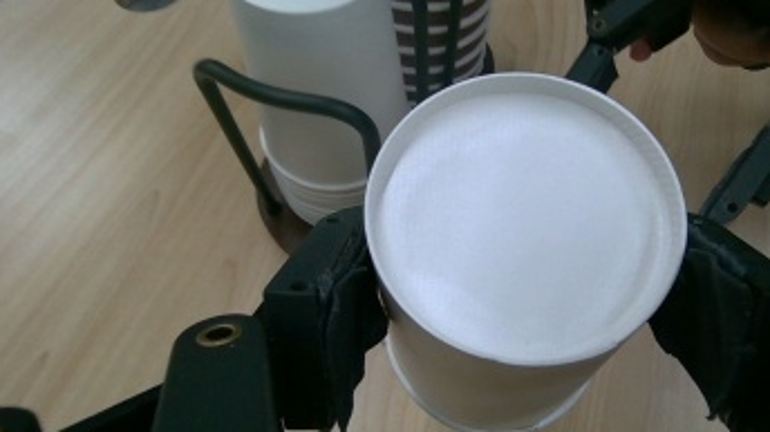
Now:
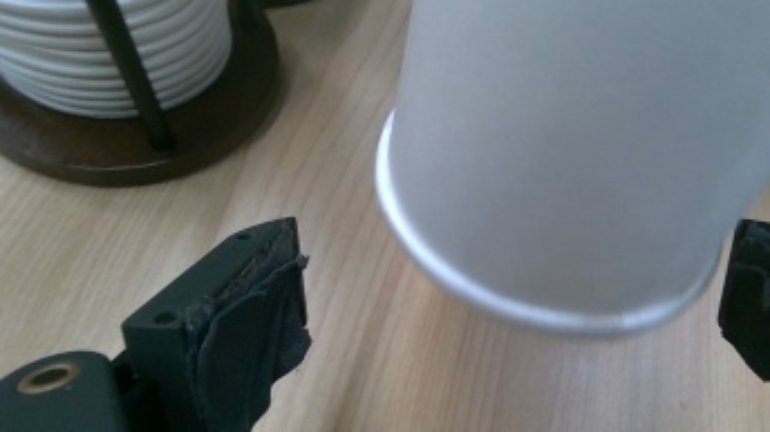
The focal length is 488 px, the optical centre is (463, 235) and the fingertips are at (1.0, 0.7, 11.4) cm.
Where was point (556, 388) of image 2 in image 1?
[646, 412]
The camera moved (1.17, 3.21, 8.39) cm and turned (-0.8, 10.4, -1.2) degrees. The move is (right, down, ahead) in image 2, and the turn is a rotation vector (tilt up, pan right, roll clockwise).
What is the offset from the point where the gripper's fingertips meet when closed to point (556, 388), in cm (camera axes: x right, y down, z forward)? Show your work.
Match in image 1: (646, 412)
Lens distortion: small, but the parallax is too slight for a reliable depth
Depth by eye ≈ 17.6 cm
Right of the camera = (x - centre x) · depth / focal length = (556 - 463) · 17.6 / 488 = 3.4 cm
Down from the camera = (y - centre y) · depth / focal length = (388 - 235) · 17.6 / 488 = 5.5 cm
From the fingertips = (right, down, depth) - fingertips = (3.4, 5.5, 17.6) - (1.0, 0.7, 11.4) = (2.4, 4.8, 6.2) cm
Between the fingers? no
